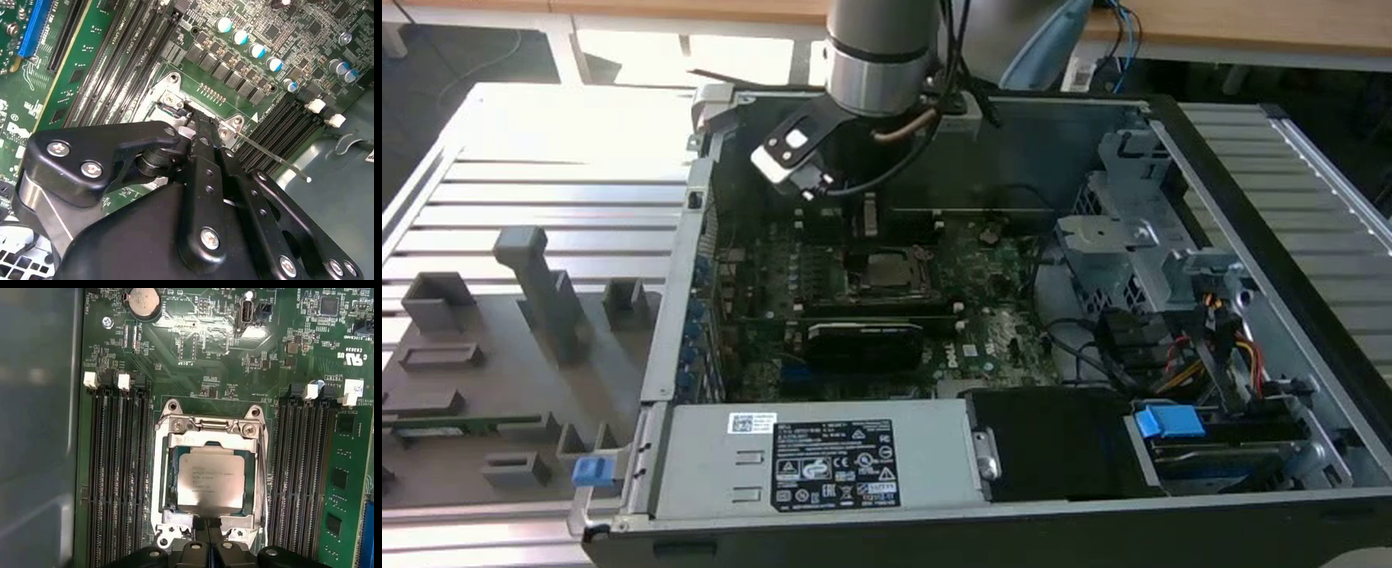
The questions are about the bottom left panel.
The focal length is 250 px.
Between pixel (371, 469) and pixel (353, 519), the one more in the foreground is pixel (353, 519).
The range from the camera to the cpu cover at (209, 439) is 16.4 cm.
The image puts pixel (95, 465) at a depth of 17.1 cm.
